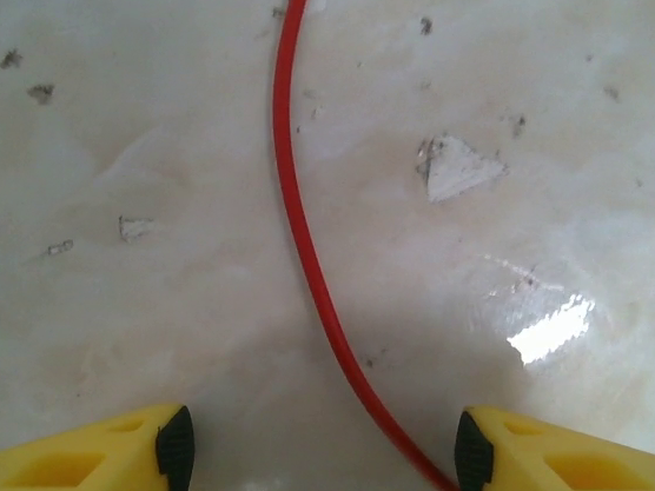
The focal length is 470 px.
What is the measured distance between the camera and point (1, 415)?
0.304 feet

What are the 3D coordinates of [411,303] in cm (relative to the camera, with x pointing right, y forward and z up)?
(1.7, 9.2, -1.2)

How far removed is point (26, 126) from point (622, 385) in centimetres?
13.0

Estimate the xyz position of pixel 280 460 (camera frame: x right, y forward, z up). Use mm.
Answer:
(-10, 94, -44)

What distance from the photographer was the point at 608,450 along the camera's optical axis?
0.07 metres

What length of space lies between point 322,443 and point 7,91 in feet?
0.31

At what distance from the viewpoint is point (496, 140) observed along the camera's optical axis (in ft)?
0.30

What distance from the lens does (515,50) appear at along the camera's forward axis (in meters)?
0.09

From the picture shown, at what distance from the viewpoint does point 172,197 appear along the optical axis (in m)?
0.09

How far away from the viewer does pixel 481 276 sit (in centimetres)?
9.2

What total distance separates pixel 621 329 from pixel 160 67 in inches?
4.12

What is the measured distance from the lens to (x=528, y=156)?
0.298 ft

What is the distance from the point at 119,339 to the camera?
92 mm

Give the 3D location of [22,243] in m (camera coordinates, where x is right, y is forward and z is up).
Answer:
(-0.061, 0.091, 0.000)

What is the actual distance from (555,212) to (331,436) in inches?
2.49

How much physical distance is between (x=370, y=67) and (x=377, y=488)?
0.277ft

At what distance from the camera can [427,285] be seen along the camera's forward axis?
0.09 meters
